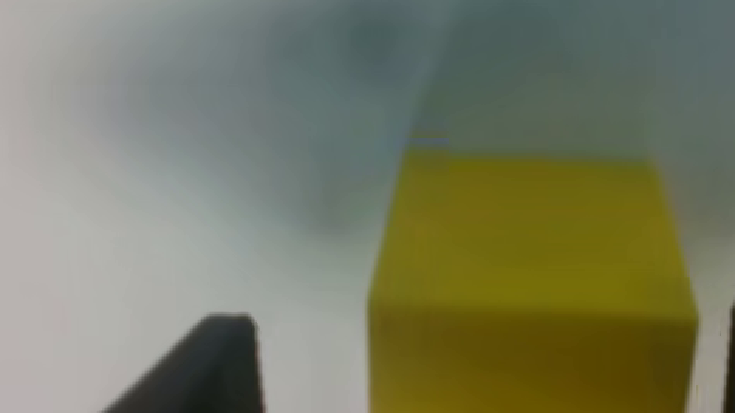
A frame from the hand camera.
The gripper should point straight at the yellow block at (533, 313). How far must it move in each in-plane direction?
Right 0.7 cm, up 0.9 cm.
